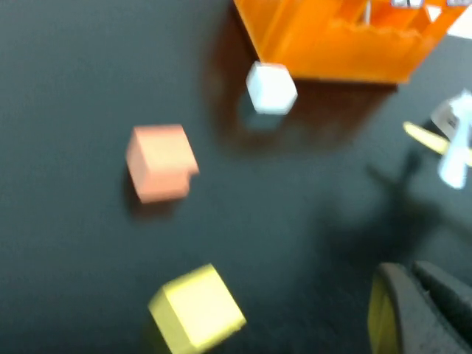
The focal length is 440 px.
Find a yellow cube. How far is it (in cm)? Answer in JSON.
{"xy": [195, 313], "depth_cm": 25.2}
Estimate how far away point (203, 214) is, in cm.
33.8
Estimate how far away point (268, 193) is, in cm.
37.4
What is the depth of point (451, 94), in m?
0.587
